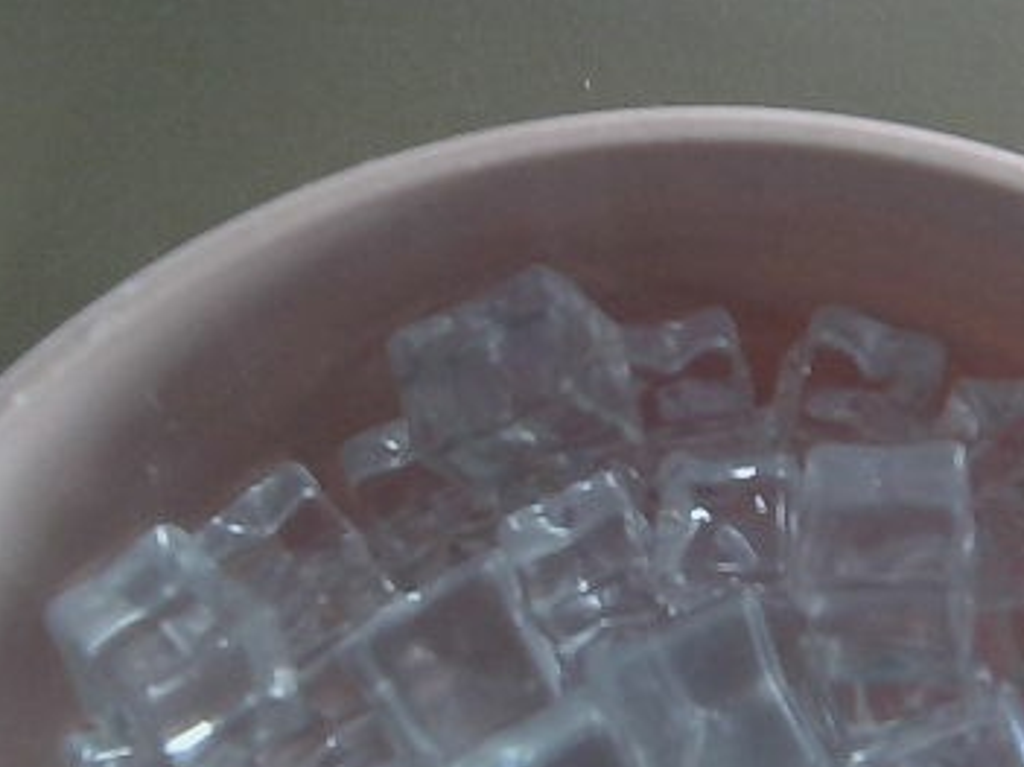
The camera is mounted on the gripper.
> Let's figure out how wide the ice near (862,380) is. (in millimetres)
21 millimetres
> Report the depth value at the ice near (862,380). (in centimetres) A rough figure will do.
18 centimetres from the camera.
